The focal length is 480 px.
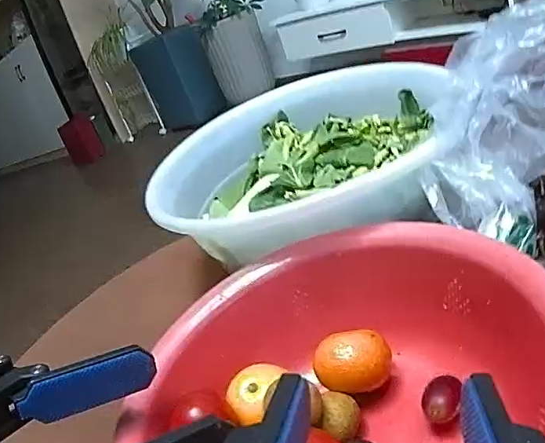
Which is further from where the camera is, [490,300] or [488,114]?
[488,114]

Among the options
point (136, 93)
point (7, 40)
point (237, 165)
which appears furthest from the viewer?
point (7, 40)

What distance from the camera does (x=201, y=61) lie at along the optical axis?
2.39 meters

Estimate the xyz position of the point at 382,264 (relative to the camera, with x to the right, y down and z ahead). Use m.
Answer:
(0.054, 0.021, 0.232)

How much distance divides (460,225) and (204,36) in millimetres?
2206

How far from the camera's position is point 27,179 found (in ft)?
11.91

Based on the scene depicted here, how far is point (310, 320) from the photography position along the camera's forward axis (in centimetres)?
24.7

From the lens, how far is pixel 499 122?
217 millimetres

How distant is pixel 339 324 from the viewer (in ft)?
0.80

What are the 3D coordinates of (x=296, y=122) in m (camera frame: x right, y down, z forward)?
(0.020, -0.088, 0.426)

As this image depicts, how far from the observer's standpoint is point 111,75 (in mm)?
2764

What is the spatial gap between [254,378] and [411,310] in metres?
0.08

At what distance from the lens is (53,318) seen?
157.9 centimetres

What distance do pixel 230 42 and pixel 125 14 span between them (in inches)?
33.69

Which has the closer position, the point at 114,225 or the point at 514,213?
the point at 514,213

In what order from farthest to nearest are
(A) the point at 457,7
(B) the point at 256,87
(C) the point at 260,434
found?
(B) the point at 256,87 > (A) the point at 457,7 > (C) the point at 260,434

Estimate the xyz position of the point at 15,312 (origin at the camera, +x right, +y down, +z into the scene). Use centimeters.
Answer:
(-109.4, 33.8, 178.0)

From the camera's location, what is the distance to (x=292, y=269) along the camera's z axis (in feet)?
0.80

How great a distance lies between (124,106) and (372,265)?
2.96 meters

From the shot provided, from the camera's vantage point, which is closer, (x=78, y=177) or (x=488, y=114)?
(x=488, y=114)

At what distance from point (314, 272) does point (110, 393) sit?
0.12 metres

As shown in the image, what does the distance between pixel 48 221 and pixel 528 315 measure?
8.781 feet

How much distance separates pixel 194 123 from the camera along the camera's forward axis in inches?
100.15
